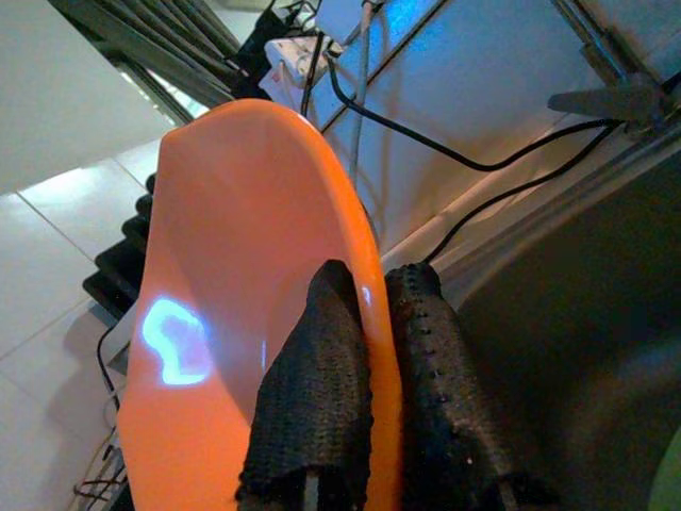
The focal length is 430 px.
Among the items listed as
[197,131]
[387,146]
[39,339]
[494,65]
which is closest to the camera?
[197,131]

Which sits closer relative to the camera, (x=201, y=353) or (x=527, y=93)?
(x=201, y=353)

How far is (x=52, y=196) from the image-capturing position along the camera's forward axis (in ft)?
2.92

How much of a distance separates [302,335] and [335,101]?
0.41 m

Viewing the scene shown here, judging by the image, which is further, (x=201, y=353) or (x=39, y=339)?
(x=39, y=339)

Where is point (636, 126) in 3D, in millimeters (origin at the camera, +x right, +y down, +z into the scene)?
(256, -105, 365)

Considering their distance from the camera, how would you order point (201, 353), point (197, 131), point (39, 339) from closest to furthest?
point (197, 131)
point (201, 353)
point (39, 339)

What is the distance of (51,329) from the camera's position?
2.441 feet

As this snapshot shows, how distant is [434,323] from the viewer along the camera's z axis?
70 mm

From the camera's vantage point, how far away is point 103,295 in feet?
2.54

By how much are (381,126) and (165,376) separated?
0.34 metres

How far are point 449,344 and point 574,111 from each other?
13.34 inches

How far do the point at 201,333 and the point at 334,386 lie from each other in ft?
0.58

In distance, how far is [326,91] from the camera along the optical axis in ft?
1.44

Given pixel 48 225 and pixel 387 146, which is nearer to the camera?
pixel 387 146

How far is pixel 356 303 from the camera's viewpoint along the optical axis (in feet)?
0.25

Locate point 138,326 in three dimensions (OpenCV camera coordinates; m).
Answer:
(-0.105, 0.041, 0.222)

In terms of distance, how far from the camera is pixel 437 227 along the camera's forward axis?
501 millimetres

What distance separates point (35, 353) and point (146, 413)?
657 mm

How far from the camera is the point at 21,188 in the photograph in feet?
2.80

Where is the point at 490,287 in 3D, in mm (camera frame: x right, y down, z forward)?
(141, 37, 400)

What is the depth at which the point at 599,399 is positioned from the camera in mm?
384

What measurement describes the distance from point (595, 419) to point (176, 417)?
1.190 ft
